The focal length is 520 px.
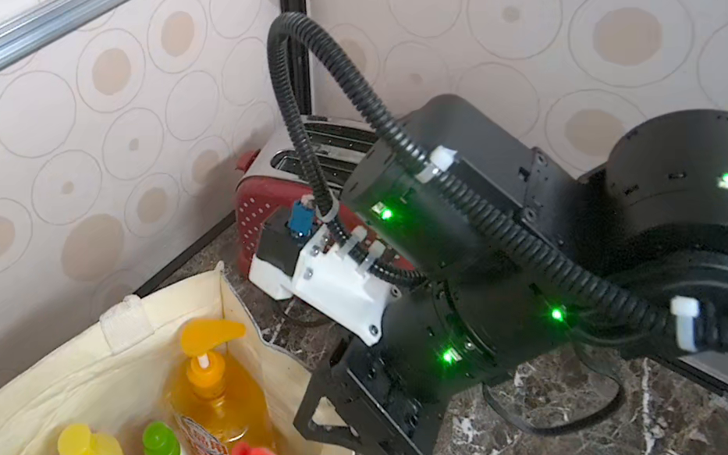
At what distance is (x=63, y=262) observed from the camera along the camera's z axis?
66.6 cm

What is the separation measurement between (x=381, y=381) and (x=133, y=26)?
20.78 inches

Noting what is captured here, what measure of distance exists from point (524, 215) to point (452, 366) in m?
0.096

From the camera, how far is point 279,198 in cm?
65.7

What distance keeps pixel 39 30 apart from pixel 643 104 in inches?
25.49

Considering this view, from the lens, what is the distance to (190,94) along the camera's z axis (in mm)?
737

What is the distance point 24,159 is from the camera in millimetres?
552

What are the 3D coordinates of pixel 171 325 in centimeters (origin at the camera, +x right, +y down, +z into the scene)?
(-16.1, 7.8, 42.0)

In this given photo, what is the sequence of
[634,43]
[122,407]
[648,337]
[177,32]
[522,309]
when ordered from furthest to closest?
[177,32], [634,43], [122,407], [522,309], [648,337]

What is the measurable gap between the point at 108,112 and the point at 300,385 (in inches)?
17.12

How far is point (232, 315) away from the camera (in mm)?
434

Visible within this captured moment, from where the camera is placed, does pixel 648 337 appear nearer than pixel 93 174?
Yes

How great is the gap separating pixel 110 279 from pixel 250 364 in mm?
411

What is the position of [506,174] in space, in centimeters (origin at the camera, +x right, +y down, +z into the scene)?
(5.5, -2.2, 24.8)

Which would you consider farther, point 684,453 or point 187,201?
point 187,201

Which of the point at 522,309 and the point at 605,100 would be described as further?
the point at 605,100

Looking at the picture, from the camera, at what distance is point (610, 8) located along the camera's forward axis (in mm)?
618

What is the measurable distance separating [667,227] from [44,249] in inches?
26.31

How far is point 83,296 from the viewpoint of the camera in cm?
72.3

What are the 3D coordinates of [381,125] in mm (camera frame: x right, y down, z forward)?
(5, -40, 228)

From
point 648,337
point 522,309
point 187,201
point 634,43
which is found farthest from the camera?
point 187,201

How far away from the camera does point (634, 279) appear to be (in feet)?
0.750

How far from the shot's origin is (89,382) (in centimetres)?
39.3
